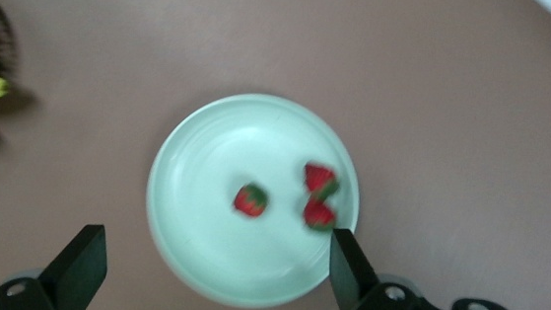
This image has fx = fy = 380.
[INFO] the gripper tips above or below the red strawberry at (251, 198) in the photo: below
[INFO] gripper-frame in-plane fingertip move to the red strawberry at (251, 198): right: 0.7 inches / down: 1.6 inches
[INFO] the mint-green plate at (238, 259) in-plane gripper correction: right: 0.2 inches / down: 4.3 inches
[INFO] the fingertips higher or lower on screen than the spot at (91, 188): lower
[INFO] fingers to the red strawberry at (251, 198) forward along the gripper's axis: 7.4 inches
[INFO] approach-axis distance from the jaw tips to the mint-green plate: 8.2 inches
